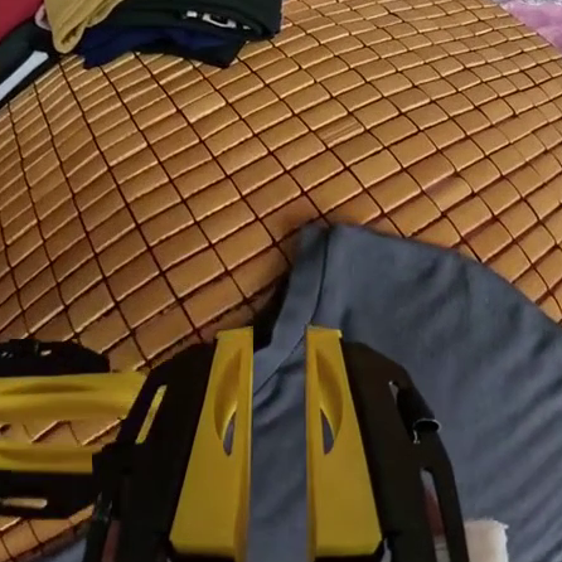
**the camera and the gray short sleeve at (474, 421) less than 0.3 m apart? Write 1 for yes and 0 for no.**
1

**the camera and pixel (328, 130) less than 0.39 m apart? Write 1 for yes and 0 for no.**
1

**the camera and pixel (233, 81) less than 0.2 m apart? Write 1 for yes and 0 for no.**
0

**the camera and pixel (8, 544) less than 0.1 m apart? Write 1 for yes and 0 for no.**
0

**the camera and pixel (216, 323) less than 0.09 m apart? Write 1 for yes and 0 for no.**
0

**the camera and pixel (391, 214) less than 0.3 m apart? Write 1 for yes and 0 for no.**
1

